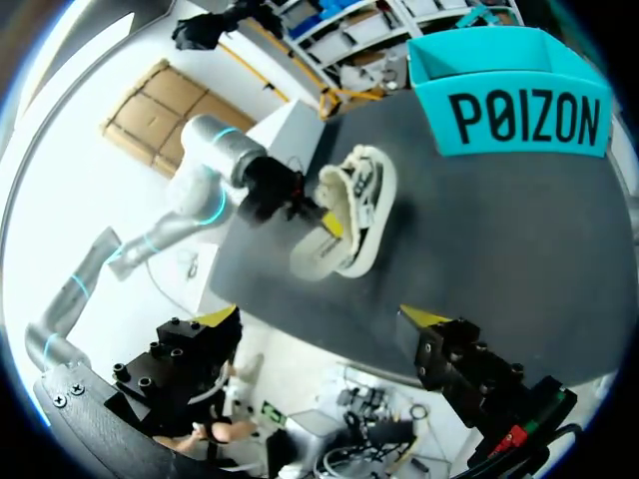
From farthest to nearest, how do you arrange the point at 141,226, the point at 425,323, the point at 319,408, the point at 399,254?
the point at 141,226, the point at 319,408, the point at 399,254, the point at 425,323

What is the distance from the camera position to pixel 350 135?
545 millimetres

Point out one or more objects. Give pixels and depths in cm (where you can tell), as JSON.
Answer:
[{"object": "shoe", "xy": [364, 199], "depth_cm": 32.2}, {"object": "shoebox", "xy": [518, 100]}]

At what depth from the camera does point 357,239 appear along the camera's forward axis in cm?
31.4

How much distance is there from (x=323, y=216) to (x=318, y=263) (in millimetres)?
74

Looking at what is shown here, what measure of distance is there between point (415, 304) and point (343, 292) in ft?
0.42

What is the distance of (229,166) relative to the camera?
32.1 centimetres

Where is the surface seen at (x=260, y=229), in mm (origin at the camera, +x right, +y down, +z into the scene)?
(-182, -23, 629)

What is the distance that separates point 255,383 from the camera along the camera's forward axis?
52.10 inches

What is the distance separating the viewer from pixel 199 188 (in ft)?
1.09

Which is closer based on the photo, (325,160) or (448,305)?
(448,305)

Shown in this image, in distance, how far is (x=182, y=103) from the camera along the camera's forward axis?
45.25 inches

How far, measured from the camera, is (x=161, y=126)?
1060 millimetres

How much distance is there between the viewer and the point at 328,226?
0.32 metres

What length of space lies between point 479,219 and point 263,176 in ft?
1.11

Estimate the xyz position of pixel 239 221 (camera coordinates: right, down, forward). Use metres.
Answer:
(-0.309, -0.059, 0.772)

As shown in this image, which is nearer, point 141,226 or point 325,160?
point 325,160

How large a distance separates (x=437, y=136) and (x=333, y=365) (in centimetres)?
106.1
